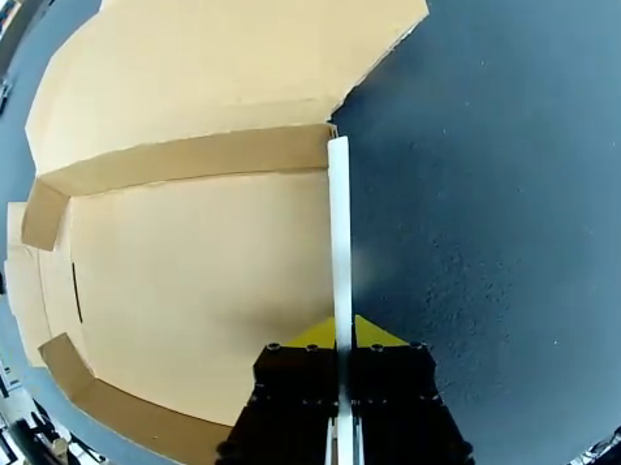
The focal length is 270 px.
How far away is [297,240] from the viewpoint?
4.77 inches

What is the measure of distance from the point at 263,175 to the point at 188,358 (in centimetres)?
10.6

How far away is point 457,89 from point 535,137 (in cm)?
5.1

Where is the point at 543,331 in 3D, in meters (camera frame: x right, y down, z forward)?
(0.123, 0.056, 0.101)

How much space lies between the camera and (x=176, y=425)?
0.126m

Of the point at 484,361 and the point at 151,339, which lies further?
the point at 151,339

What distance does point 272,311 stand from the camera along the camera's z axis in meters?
0.123

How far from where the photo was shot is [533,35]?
0.316 ft

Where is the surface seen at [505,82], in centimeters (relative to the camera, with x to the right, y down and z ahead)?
(10.2, -8.1, 10.2)

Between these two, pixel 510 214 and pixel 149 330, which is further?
pixel 149 330

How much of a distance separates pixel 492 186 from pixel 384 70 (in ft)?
0.251

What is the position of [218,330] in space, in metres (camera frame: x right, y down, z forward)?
(-0.047, 0.048, 0.125)

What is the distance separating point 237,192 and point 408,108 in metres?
0.088

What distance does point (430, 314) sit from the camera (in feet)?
0.364

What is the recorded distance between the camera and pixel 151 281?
13.0 cm

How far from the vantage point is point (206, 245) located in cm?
12.5

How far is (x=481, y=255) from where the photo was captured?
107 millimetres

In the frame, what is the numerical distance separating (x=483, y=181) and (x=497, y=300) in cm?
5.8

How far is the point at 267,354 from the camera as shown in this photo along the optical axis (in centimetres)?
8.0

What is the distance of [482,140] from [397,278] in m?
0.077

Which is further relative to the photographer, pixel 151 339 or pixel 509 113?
pixel 151 339
